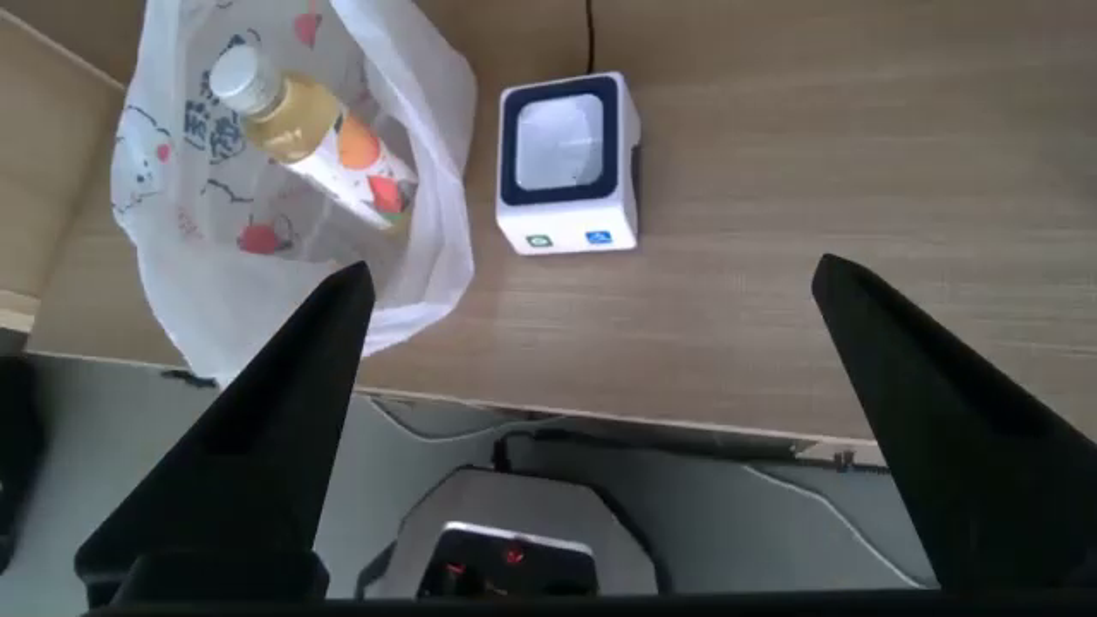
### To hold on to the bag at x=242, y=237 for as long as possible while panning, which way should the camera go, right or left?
Left.

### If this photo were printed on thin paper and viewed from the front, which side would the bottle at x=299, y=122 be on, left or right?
Left.

